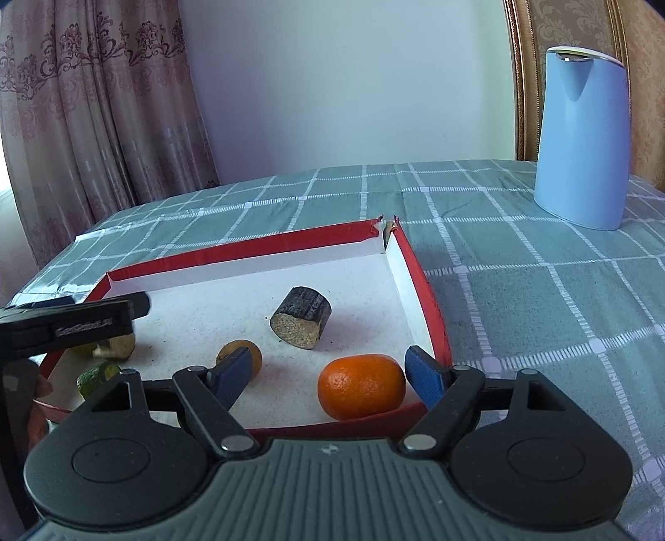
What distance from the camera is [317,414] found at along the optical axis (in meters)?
0.168

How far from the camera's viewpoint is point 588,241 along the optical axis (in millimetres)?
266

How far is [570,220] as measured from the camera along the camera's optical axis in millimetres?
308

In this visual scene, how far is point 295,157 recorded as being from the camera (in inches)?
45.24

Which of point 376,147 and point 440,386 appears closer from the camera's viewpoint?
point 440,386

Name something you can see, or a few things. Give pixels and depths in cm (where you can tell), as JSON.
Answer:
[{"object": "green lime", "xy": [98, 375], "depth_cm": 17.0}, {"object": "small yellow-brown fruit", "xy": [255, 357]}, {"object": "blue jug", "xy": [582, 142]}]

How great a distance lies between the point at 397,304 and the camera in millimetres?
235

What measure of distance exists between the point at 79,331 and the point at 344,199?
0.377 m

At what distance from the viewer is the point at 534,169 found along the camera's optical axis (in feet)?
1.587

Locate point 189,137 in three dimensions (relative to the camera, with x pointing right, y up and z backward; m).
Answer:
(-0.623, 0.622, -1.181)

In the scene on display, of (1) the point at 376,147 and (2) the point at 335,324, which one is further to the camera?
(1) the point at 376,147

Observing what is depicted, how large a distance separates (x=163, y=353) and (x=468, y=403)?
0.763 ft

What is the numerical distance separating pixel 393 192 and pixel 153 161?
0.959 meters

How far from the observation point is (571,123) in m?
0.259

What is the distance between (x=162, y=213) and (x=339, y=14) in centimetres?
86.2

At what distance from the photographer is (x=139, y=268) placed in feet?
0.979

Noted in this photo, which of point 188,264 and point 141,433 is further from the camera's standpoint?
point 188,264

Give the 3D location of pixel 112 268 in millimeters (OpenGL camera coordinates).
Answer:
(-326, 14, -383)
